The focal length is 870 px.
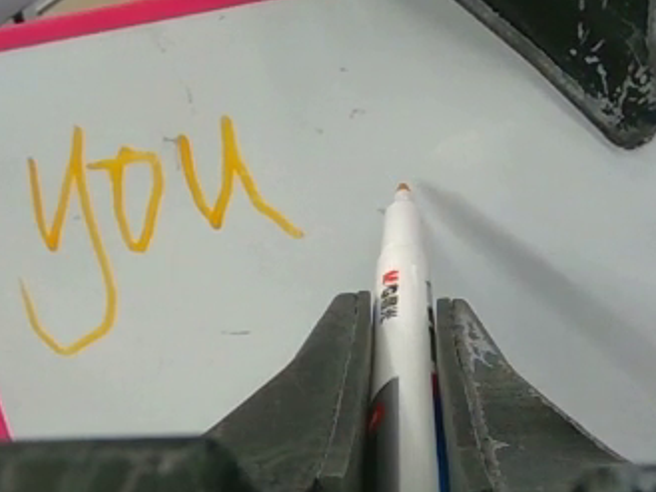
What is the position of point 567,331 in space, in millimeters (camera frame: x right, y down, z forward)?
(56, 20, 199)

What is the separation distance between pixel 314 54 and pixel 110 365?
0.107 m

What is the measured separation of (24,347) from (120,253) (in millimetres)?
46

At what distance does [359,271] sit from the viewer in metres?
0.212

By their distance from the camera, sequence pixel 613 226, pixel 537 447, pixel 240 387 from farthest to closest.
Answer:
pixel 240 387
pixel 613 226
pixel 537 447

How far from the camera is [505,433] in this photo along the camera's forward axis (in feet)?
0.287

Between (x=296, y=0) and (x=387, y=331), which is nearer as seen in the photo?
(x=387, y=331)

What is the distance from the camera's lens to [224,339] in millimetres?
233

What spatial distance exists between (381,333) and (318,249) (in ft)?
0.289

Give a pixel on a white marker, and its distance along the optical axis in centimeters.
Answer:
(397, 279), 14.1 centimeters

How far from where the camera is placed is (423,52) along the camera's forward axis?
0.188m

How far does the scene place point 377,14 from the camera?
0.616ft

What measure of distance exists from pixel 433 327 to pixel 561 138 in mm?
71

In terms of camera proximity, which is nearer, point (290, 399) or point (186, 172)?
point (290, 399)

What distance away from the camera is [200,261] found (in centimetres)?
22.7

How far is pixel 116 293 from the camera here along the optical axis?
23.9cm

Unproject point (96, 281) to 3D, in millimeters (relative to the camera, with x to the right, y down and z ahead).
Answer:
(-61, 9, 239)

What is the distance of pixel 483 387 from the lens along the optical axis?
10.1 centimetres
